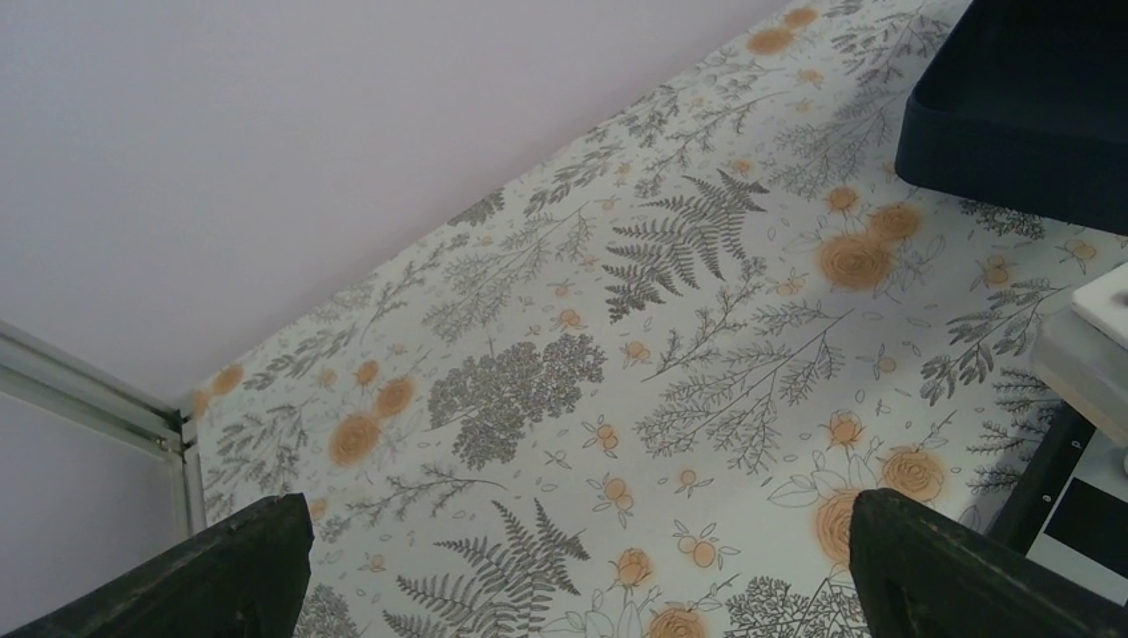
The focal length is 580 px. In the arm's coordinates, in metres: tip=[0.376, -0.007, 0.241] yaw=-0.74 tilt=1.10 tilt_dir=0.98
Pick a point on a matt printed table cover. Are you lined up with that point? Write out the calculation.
Matt printed table cover: at (581, 418)
Where the gripper would land if lowered vertically: below the picture
Gap right in the picture ≈ -0.064 m
Gap up in the picture ≈ 0.140 m
Picture right, in the arm's axes = (cos(yaw), sin(yaw)) = (cos(-0.74), sin(-0.74)) = (0.738, -0.674)
Picture up, in the arm's axes = (-sin(yaw), cos(yaw)) = (0.674, 0.738)
Move = gap right * picture right + gap up * picture up = -0.064 * (0.738, -0.674) + 0.140 * (0.674, 0.738) = (0.047, 0.146) m
Target = tip + move = (0.376, -0.007) + (0.047, 0.146) = (0.423, 0.139) m
Length of the move = sqrt(0.047^2 + 0.146^2) = 0.153 m
Lined up (within 0.02 m)? 0.153 >= 0.02, so no
